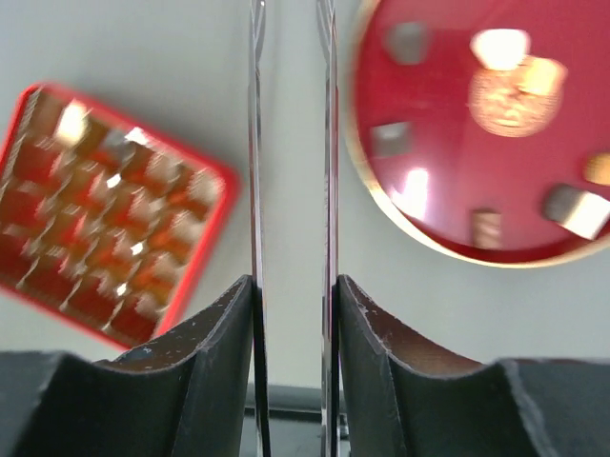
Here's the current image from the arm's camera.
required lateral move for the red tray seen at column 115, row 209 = left
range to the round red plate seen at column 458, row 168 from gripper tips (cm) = 25.5
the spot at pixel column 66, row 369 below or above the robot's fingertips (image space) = below
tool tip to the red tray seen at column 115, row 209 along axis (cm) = 16.2
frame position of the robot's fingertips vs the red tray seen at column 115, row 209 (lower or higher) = lower
